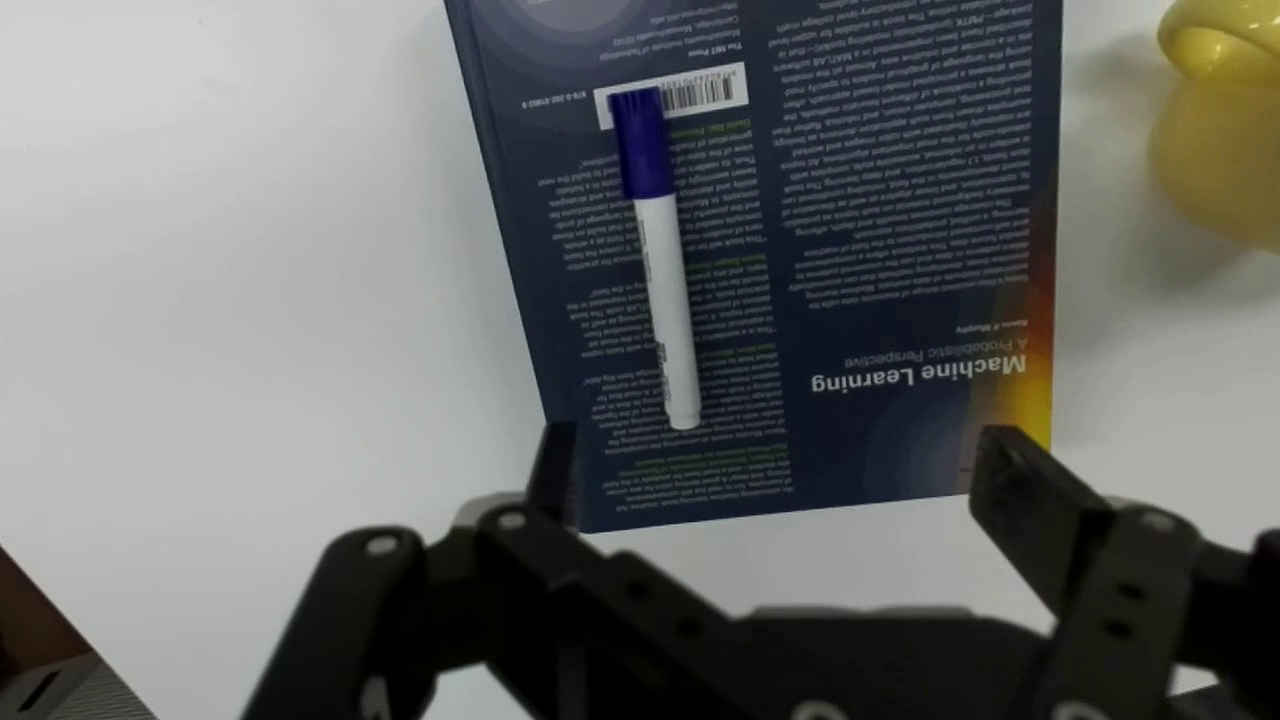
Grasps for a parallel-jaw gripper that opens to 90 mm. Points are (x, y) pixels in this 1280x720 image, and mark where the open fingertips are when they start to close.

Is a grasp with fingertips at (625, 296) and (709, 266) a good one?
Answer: Yes

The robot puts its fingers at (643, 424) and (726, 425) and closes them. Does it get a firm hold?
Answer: No

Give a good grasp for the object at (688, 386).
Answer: [[619, 274], [713, 261]]

